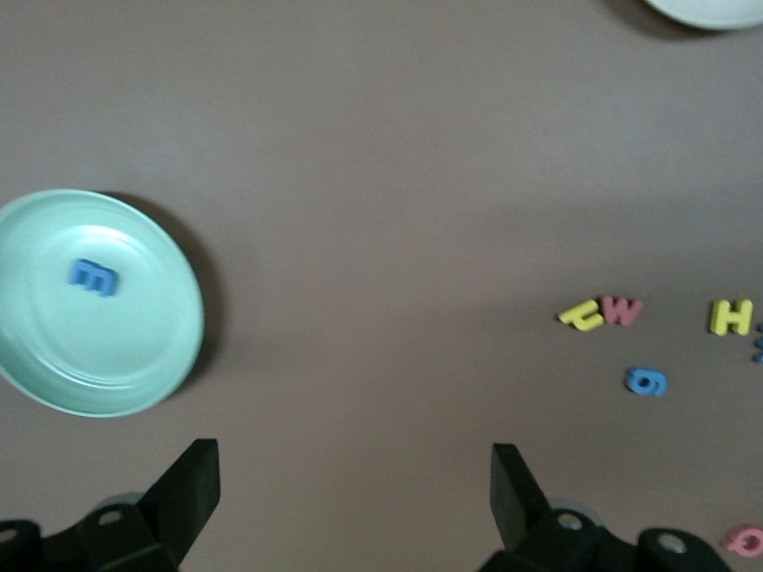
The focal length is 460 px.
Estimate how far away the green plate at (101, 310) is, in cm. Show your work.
True size ≈ 19.8 cm
Edges: (101, 194), (101, 416)
Size in the image = 416 - 194 = 222 px
Distance from the camera = focal length * true size / size in the image = 460 * 19.8 / 222 = 41.0 cm
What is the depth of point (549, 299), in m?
0.416
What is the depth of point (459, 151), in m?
0.388
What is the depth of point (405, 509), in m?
0.460
